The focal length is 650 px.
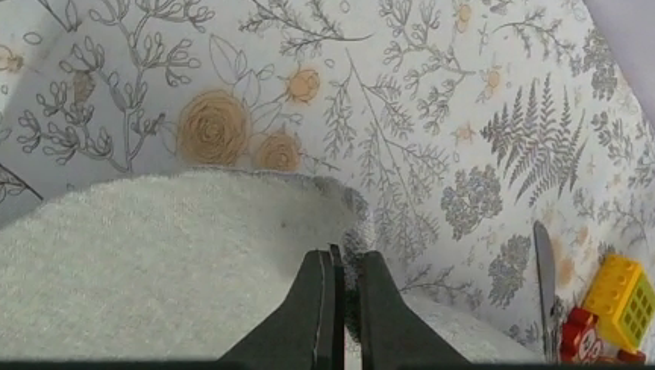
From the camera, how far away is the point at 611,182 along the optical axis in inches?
23.78

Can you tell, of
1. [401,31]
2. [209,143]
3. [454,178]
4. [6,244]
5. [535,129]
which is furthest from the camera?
[535,129]

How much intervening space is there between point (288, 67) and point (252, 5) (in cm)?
3.7

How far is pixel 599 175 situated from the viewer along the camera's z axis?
1.918 feet

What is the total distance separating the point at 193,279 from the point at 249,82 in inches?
3.97

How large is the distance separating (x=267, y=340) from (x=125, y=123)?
20.9 cm

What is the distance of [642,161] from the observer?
0.639m

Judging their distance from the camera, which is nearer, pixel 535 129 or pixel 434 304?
pixel 434 304

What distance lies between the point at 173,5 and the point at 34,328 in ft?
0.462

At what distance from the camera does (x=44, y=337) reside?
0.252m

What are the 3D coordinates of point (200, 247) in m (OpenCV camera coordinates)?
(-0.051, 0.025, 0.266)

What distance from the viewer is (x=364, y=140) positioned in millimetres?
374

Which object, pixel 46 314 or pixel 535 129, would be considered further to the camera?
pixel 535 129

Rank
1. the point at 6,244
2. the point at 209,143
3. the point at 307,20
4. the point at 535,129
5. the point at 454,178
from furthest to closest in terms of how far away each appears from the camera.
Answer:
the point at 535,129
the point at 454,178
the point at 307,20
the point at 209,143
the point at 6,244

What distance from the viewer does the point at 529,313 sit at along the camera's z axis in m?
0.556

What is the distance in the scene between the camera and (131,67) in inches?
10.79

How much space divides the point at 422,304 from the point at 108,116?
0.251 metres

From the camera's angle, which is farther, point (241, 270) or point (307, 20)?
point (307, 20)

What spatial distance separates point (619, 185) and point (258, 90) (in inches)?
17.22

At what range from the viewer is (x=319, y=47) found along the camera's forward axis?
336 millimetres

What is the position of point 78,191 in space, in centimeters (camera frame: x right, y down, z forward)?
(-10.1, 0.3, 26.9)

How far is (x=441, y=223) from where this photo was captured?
1.450 ft

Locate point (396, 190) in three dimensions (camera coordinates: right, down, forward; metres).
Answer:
(0.043, 0.003, 0.402)
